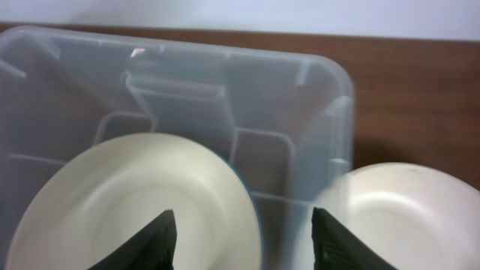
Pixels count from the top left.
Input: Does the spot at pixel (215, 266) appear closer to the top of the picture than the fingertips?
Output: no
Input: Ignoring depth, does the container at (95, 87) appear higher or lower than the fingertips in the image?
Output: higher
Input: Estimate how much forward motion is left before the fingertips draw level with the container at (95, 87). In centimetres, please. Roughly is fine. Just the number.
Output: 18
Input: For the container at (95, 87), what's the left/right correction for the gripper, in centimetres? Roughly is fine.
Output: 15 to the left
